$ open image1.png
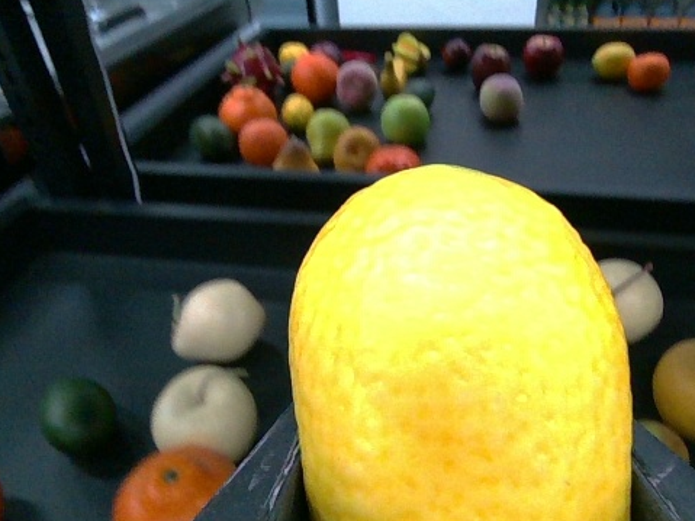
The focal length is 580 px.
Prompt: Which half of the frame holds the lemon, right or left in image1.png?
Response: Right

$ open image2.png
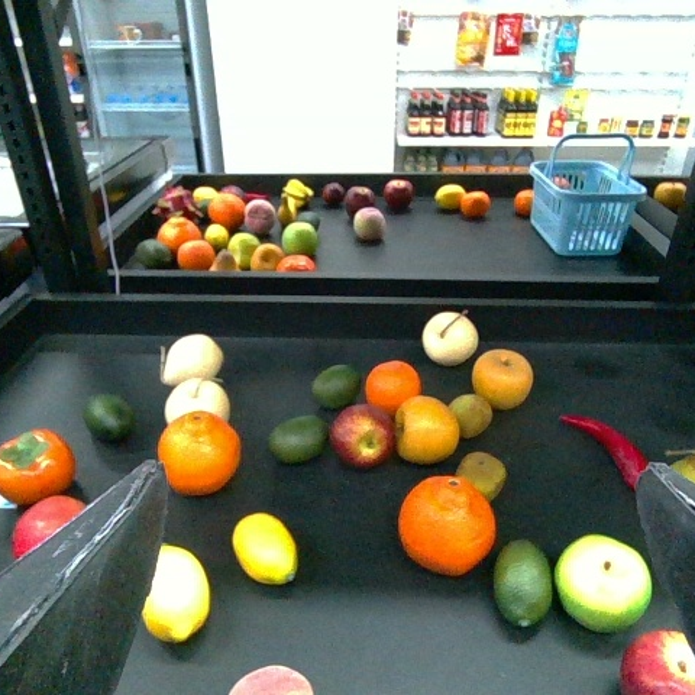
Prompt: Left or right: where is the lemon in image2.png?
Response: Left

